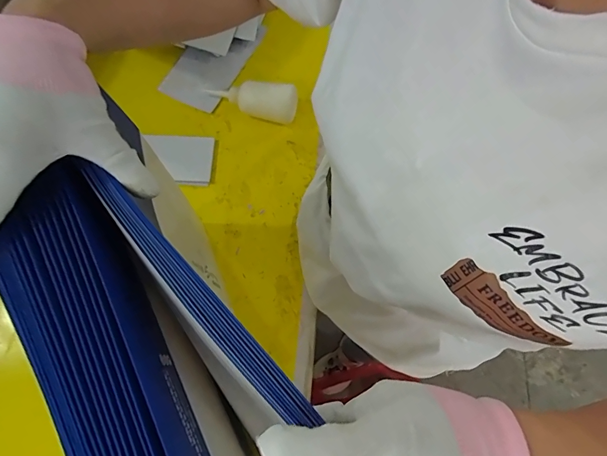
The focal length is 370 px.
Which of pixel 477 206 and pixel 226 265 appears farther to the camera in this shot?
pixel 226 265

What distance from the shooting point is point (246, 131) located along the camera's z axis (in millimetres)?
660

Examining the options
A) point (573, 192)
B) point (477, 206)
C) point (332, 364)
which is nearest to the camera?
point (573, 192)

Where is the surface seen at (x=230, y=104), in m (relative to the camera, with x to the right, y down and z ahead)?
(-0.130, -0.221, 0.669)

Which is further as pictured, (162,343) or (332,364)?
(332,364)

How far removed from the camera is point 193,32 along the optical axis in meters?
0.309

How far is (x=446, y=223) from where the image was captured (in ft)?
0.693

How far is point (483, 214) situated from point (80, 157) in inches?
9.37

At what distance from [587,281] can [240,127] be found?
0.584m

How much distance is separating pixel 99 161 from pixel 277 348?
390mm

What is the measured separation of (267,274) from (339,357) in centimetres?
73.3

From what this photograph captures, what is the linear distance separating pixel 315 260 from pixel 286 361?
17.4cm

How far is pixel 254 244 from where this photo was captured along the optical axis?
59.2 centimetres

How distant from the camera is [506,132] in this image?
182 millimetres

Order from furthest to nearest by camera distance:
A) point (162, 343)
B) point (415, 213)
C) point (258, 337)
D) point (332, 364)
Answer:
point (332, 364), point (258, 337), point (162, 343), point (415, 213)

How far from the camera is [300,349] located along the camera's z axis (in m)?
0.542

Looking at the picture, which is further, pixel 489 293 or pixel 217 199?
pixel 217 199

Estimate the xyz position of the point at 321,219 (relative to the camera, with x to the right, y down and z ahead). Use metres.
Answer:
(0.021, -0.010, 0.446)

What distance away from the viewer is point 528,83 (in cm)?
17.0

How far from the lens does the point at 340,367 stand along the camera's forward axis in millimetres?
1182

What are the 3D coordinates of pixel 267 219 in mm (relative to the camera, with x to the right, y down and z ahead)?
(-59, -13, 606)

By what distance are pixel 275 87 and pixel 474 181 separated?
0.497 meters

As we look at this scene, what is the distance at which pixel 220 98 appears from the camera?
2.192 ft
